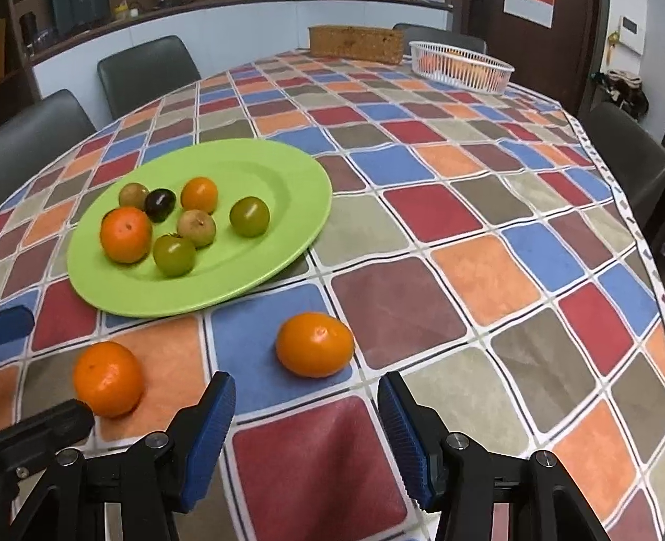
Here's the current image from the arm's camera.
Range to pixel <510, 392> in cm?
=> 15.0 cm.
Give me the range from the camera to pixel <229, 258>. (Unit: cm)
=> 20.5 cm.
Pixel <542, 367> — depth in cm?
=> 16.0 cm.
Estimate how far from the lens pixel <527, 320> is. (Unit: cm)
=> 18.3 cm.
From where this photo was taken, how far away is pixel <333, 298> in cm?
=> 19.2 cm.
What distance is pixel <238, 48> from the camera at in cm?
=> 124.4 cm.
